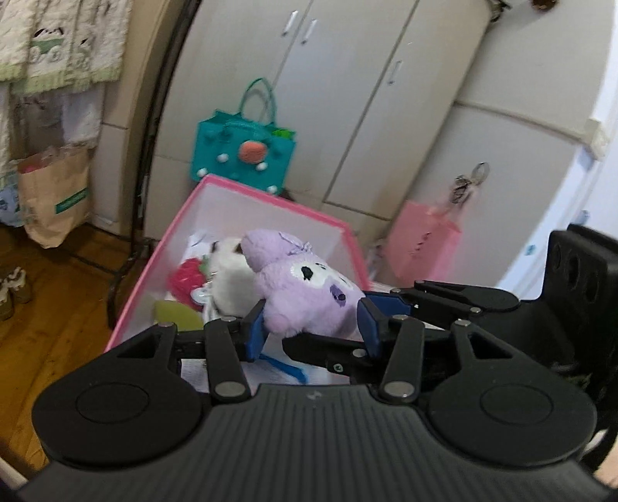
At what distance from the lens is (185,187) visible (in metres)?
1.016

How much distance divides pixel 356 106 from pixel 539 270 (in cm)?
84.7

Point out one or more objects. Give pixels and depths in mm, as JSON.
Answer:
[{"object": "pink paper bag", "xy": [425, 243], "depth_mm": 947}, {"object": "open pink box", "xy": [270, 198], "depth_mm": 368}, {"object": "purple plush toy", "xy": [305, 297], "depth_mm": 148}, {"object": "white plush", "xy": [228, 282], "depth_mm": 267}]

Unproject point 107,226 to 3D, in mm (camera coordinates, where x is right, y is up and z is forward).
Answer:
(-989, 60, 1130)

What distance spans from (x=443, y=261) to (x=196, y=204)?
2.559 feet

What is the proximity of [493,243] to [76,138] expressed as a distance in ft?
4.983

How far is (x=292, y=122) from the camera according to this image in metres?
0.972

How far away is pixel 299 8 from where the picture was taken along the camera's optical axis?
0.736 m

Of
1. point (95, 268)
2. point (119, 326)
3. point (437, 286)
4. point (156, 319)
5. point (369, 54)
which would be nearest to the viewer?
point (119, 326)

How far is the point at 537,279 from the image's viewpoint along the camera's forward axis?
2.256 feet

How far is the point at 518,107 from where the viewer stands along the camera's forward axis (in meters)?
0.714

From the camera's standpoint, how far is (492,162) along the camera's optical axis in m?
0.816

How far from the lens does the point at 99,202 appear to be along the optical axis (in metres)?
1.068

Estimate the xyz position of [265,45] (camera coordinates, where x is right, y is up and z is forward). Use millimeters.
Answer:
(-158, 643, 795)

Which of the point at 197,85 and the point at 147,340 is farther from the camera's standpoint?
the point at 197,85

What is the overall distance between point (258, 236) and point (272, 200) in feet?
0.624

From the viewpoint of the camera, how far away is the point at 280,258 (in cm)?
18.0

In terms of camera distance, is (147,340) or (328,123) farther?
(328,123)
